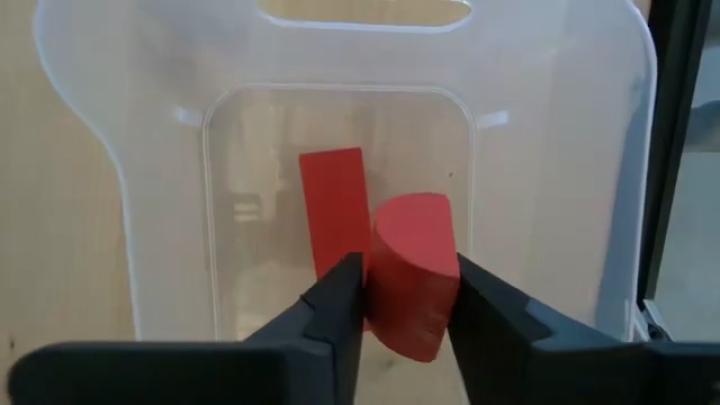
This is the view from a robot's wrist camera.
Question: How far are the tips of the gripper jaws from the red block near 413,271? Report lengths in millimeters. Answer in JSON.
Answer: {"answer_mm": 26}

